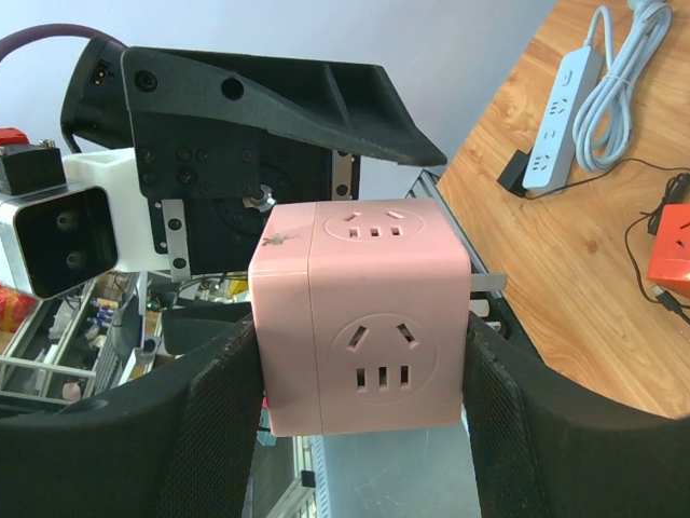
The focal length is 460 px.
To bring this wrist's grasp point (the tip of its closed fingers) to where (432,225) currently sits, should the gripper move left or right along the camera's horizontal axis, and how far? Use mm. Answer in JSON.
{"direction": "right", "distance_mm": 20}

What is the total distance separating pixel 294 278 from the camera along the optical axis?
0.399 feet

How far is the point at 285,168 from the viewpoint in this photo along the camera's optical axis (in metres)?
0.224

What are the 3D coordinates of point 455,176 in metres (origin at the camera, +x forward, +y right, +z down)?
(0.732, 0.178, -0.133)

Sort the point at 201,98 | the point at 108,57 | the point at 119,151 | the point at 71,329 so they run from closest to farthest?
the point at 201,98 → the point at 119,151 → the point at 108,57 → the point at 71,329

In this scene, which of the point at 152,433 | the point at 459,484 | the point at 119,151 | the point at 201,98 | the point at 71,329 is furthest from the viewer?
the point at 71,329

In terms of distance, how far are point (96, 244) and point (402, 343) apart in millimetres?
158

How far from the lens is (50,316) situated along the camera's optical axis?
346.9cm

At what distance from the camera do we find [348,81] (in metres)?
0.197

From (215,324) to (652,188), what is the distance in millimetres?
405

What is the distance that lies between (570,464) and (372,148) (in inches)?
4.38

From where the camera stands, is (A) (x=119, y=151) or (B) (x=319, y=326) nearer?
(B) (x=319, y=326)

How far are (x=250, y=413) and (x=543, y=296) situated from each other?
0.436 metres

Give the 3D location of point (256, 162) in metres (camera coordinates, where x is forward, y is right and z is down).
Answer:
(0.210, -0.039, -0.043)

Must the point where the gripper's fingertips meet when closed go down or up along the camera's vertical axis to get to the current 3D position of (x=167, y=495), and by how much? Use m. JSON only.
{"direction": "down", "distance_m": 0.021}

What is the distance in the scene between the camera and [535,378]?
86mm

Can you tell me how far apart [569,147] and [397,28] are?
340 mm

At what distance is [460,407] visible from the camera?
0.136 m

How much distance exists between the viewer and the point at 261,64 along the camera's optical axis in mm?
186

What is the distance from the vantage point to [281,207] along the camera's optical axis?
16.5 cm

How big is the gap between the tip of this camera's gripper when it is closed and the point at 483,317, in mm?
441

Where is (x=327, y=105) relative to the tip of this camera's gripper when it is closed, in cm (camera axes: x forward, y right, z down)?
(3.2, -1.4, -7.9)

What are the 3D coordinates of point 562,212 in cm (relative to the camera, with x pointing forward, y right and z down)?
(50.1, 24.5, -5.3)

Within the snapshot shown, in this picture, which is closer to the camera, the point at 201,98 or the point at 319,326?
the point at 319,326

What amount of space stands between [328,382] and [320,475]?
30.55 inches

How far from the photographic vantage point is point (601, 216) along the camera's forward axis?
450 mm

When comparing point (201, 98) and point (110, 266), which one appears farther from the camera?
point (110, 266)
